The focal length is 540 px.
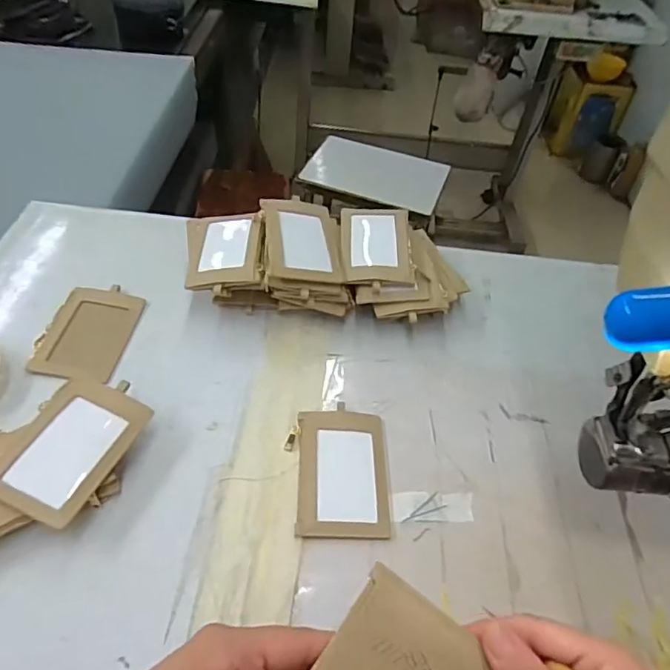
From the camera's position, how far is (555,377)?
526mm

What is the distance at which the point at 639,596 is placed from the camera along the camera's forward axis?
16.18 inches

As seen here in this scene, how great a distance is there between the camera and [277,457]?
456 mm

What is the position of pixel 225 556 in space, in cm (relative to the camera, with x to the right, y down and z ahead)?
(-8.1, 16.3, 40.0)

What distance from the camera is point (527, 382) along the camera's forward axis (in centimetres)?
52.6

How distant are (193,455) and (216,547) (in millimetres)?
81

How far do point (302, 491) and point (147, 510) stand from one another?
12.1 cm

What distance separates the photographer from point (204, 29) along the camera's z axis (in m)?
1.185

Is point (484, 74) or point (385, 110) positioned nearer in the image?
point (484, 74)

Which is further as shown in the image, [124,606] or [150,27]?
[150,27]

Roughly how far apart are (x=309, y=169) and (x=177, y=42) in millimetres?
371

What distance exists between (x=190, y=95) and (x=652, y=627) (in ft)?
3.403

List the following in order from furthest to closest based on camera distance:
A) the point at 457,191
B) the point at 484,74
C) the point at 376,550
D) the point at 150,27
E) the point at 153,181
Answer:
the point at 457,191, the point at 484,74, the point at 150,27, the point at 153,181, the point at 376,550

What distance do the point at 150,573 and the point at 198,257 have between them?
0.298 m

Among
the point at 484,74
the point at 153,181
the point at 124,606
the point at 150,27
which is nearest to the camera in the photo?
the point at 124,606

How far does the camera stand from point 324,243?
1.801ft

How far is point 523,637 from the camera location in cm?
26.4

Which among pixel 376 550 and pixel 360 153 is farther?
pixel 360 153

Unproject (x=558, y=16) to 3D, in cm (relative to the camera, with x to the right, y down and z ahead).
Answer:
(48.2, -68.7, 117.0)

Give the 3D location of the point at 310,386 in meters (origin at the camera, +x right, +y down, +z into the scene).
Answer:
(-0.022, 0.048, 0.506)

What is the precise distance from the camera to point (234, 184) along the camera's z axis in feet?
4.292

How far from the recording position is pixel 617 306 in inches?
7.64

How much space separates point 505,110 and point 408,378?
198.6 centimetres
